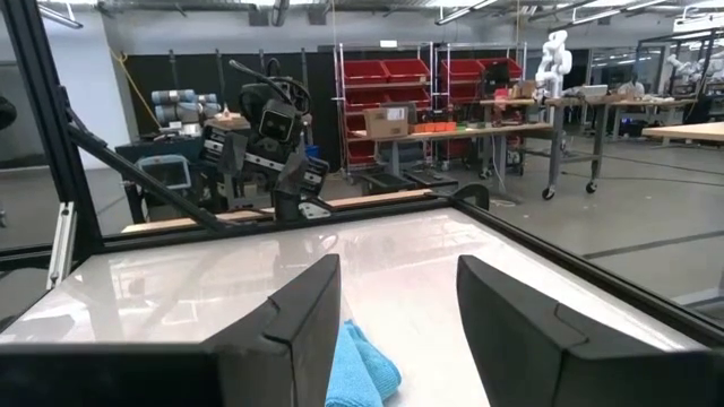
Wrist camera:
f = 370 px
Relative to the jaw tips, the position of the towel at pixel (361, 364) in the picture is lower.
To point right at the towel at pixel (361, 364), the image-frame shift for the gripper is down.
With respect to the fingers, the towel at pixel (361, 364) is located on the left.
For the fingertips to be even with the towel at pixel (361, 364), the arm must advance 0.148 metres.
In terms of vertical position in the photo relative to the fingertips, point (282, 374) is further down.
